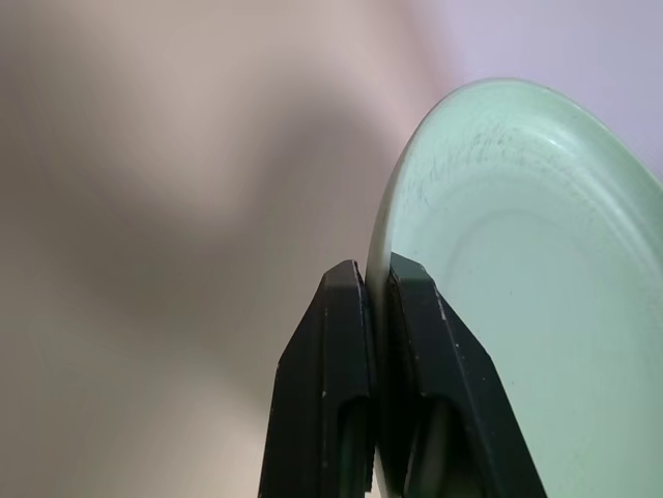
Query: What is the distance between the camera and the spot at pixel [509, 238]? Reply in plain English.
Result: The camera is separated from the spot at pixel [509, 238] by 152 millimeters.
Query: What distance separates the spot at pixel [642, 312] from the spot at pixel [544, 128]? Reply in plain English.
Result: distance from the spot at pixel [642, 312] to the spot at pixel [544, 128] is roughly 98 millimeters
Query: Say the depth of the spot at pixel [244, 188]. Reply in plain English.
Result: The distance between the lens and the spot at pixel [244, 188] is 169 millimeters.
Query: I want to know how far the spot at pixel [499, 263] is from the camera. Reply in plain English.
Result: Measured from the camera, the spot at pixel [499, 263] is 145 millimeters away.
